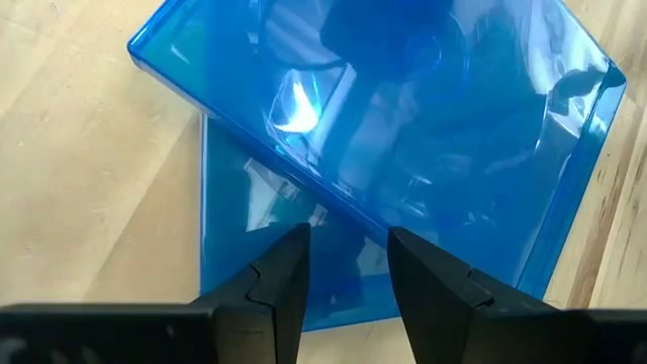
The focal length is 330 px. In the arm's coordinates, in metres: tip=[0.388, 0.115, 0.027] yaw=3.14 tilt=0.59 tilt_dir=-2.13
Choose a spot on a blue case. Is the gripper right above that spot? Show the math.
Blue case: at (428, 106)
Going straight down, the gripper lands at: (338, 240)
Offset right in the image ~ 0.040 m
Offset up in the image ~ 0.056 m
Image right, in the arm's axes = (cos(yaw), sin(yaw)) = (cos(3.14), sin(3.14)) = (-1.000, 0.002)
Image up, in the arm's axes = (-sin(yaw), cos(yaw)) = (-0.002, -1.000)
Move = offset right * image right + offset up * image up = 0.040 * (-1.000, 0.002) + 0.056 * (-0.002, -1.000) = (-0.040, -0.056) m
Target = tip + move = (0.388, 0.115) + (-0.040, -0.056) = (0.348, 0.059) m
Distance to move = sqrt((-0.040)**2 + (-0.056)**2) = 0.069 m
Lined up (within 0.02 m)? 0.069 >= 0.02, so no
